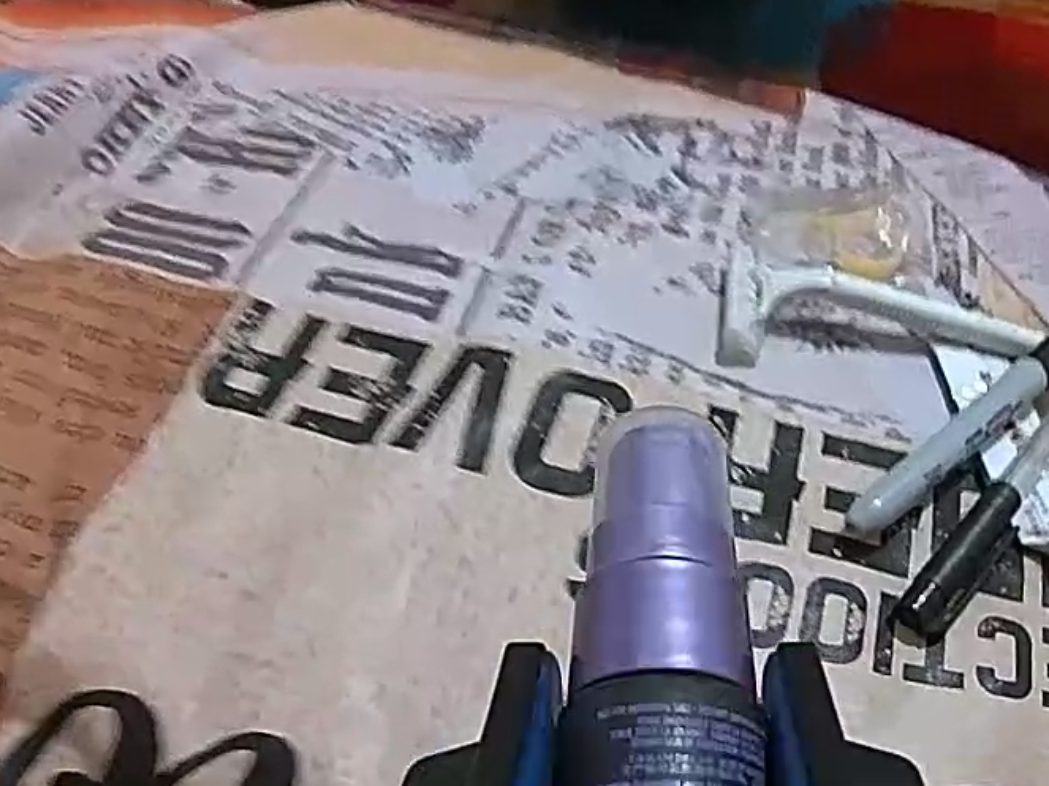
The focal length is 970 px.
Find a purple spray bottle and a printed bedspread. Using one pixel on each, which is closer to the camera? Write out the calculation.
Purple spray bottle: at (663, 680), depth ≈ 10.6 cm
Printed bedspread: at (185, 389), depth ≈ 24.5 cm
Compare the depths: 10.6 < 24.5
Closer: purple spray bottle
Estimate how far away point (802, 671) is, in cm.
11.2
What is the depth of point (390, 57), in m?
0.369
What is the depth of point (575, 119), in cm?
34.9
